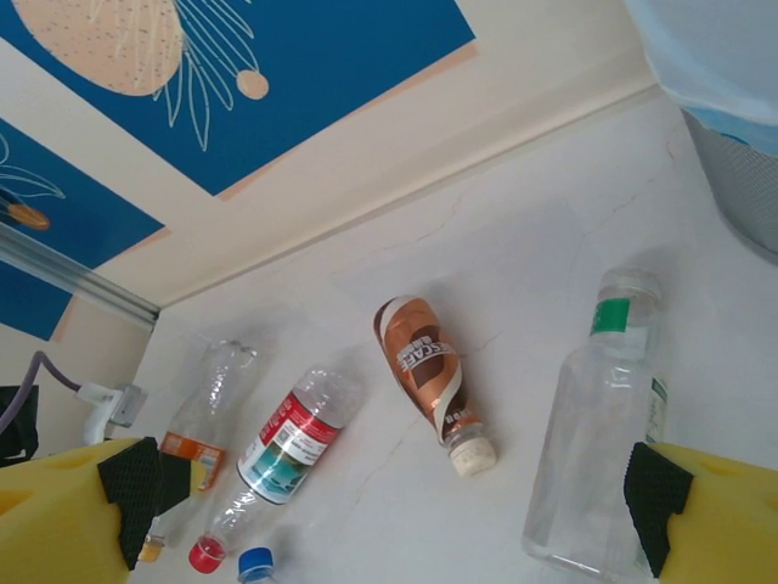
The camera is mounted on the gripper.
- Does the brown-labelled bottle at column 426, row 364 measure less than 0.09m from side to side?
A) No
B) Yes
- B) Yes
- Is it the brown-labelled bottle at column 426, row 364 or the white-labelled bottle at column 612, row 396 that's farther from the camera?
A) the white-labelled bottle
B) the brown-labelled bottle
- B) the brown-labelled bottle
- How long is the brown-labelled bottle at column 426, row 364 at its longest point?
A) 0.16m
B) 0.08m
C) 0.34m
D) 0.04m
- A) 0.16m
